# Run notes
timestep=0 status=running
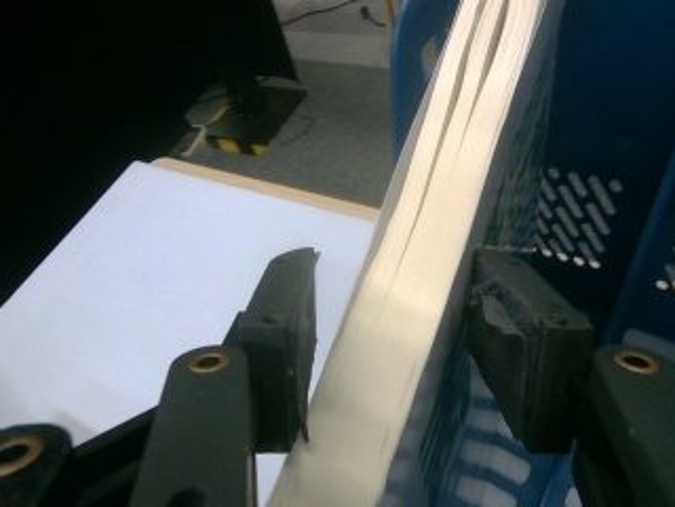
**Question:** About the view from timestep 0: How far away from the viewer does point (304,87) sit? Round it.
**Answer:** 1.7 metres.

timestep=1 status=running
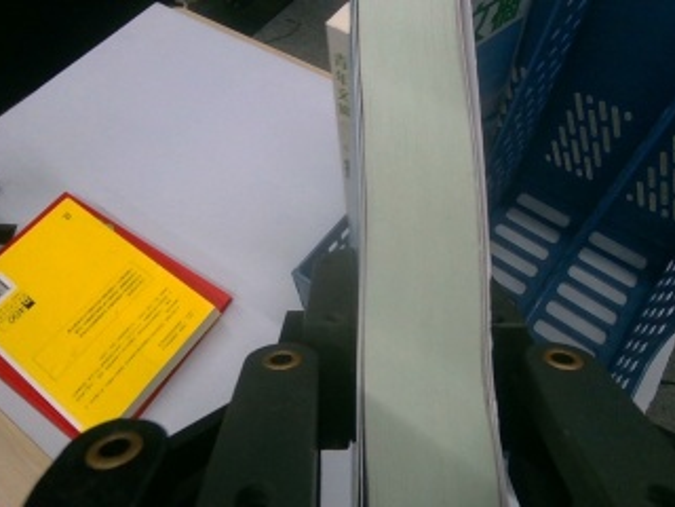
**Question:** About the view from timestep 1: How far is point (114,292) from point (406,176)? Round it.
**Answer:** 0.4 metres.

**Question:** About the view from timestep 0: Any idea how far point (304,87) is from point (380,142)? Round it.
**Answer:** 0.5 metres.

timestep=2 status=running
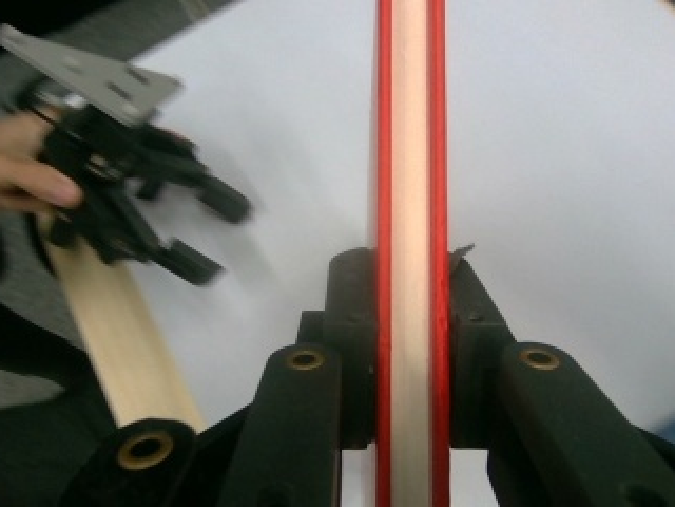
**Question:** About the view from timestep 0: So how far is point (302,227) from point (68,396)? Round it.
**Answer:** 0.3 metres.

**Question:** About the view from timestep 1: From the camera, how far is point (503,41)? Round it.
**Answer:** 0.3 metres.

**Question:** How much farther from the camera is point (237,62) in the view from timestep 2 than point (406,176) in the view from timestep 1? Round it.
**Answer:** 0.3 metres.

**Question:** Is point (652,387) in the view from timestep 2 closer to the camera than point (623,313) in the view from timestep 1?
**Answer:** Yes.

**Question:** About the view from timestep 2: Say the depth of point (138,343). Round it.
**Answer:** 0.4 metres.

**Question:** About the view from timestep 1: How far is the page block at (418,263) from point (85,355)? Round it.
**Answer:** 0.4 metres.

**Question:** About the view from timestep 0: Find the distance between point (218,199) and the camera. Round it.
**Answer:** 0.5 metres.

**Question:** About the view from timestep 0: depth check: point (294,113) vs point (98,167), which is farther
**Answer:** Point (294,113).

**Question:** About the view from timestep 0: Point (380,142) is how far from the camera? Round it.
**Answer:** 1.5 metres.

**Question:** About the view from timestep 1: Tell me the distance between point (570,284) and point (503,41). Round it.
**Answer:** 0.2 metres.

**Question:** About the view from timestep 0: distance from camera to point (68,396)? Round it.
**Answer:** 0.4 metres.

